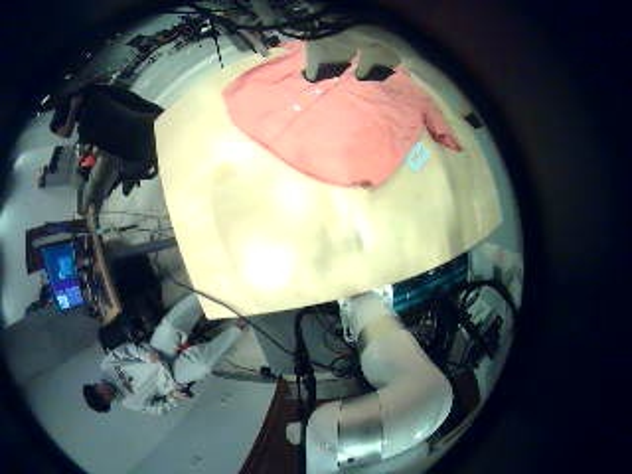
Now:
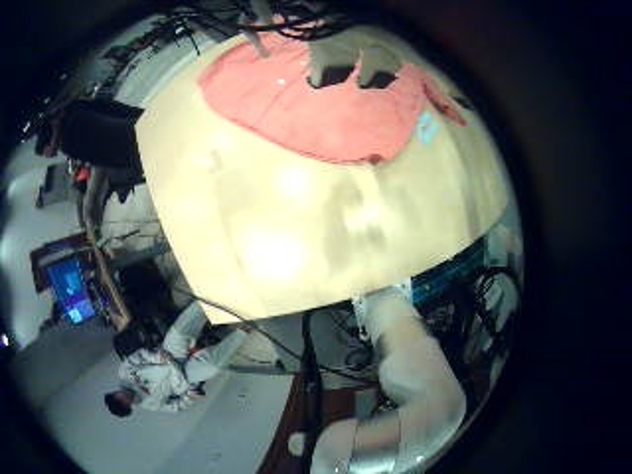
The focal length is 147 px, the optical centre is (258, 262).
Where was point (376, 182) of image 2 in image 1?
[365, 203]
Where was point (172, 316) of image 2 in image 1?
[160, 314]
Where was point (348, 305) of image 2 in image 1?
[335, 307]
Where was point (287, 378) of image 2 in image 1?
[271, 384]
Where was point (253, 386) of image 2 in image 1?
[237, 391]
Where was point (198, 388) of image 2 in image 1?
[185, 389]
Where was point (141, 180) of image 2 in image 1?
[147, 176]
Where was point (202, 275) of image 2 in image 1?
[203, 272]
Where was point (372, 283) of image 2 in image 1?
[357, 287]
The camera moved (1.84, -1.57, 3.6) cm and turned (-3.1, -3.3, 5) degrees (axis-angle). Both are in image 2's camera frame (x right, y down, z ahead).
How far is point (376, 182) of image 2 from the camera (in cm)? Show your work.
Same point in image 1: (365, 203)
Lens distortion: too large to triangulate
Estimated depth ≈ 17.1 cm
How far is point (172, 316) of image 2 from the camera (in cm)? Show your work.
Same point in image 1: (160, 314)
Lens distortion: too large to triangulate
Estimated depth ≈ 176.9 cm
